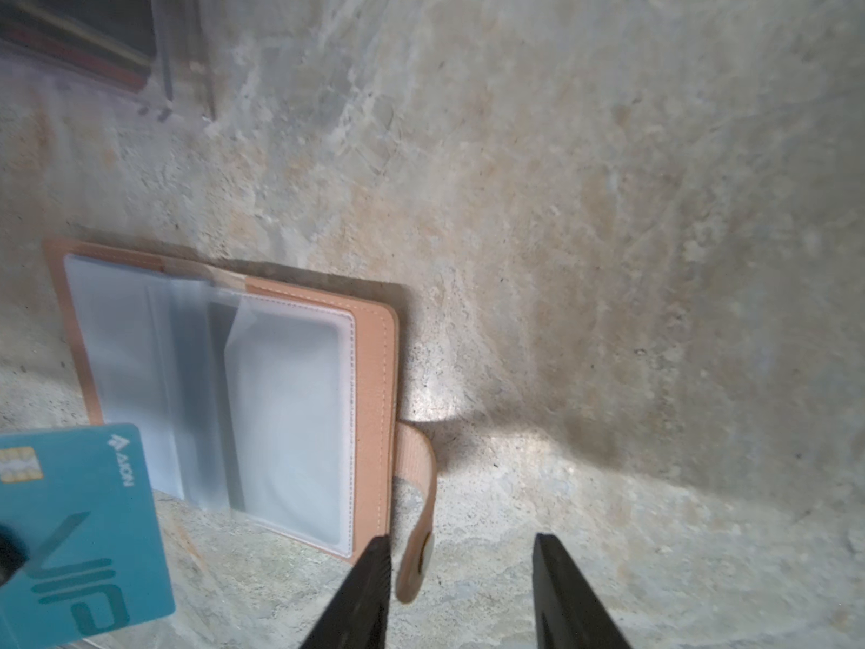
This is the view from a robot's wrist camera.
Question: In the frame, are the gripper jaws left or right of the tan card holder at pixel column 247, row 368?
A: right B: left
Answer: A

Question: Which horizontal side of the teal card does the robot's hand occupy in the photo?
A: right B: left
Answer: A

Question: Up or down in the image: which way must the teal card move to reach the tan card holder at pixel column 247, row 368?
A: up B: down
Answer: A

